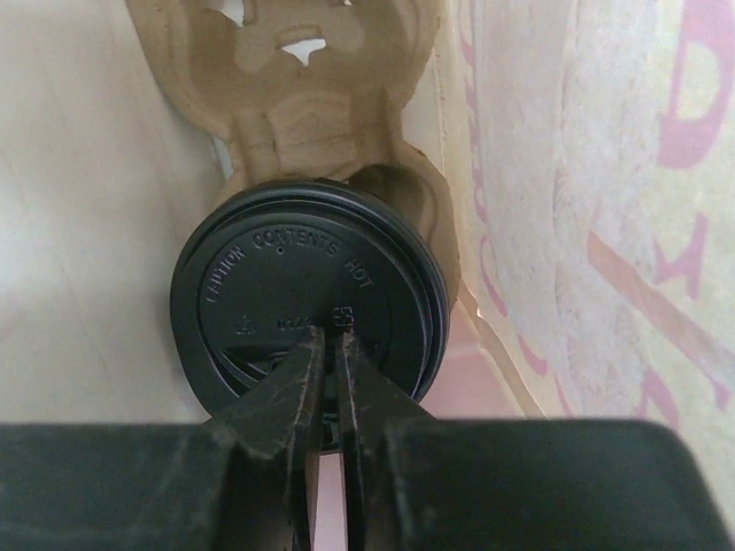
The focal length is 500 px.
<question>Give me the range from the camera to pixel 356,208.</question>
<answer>12.7 cm</answer>
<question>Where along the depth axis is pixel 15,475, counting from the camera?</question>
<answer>3.0 cm</answer>
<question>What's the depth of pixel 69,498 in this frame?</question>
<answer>3.0 cm</answer>
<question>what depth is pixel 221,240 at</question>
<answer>12.9 cm</answer>
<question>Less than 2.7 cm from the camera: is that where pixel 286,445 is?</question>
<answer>No</answer>
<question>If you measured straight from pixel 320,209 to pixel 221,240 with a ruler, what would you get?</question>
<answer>2.8 cm</answer>
